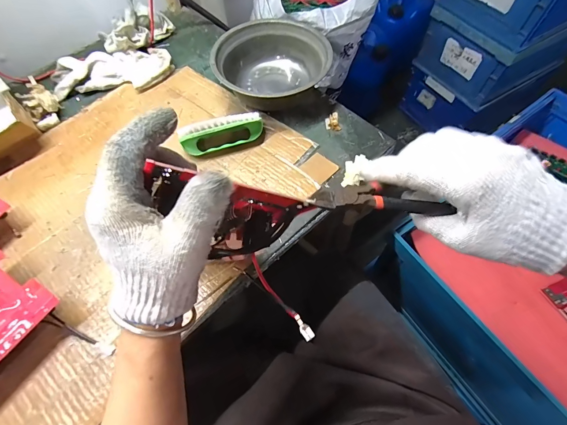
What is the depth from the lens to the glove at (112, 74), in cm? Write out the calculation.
Edge pixels: (52, 80), (172, 64)
Actual size across the view ≈ 21.9 cm
Apparent size = sqrt((172 - 52)^2 + (80 - 64)^2) = 121 px
Focal length ≈ 310 px
Distance = focal length * actual size / apparent size = 310 * 21.9 / 121 = 56.1 cm
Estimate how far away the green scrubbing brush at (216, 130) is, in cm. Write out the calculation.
Edge pixels: (180, 144), (263, 121)
Actual size across the view ≈ 12.9 cm
Apparent size = sqrt((263 - 180)^2 + (144 - 121)^2) = 86 px
Distance = focal length * actual size / apparent size = 310 * 12.9 / 86 = 46.5 cm
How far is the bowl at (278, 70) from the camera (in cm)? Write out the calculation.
Edge pixels: (209, 62), (332, 62)
Actual size across the view ≈ 21.0 cm
Apparent size = 332 - 209 = 123 px
Distance = focal length * actual size / apparent size = 310 * 21.0 / 123 = 52.9 cm
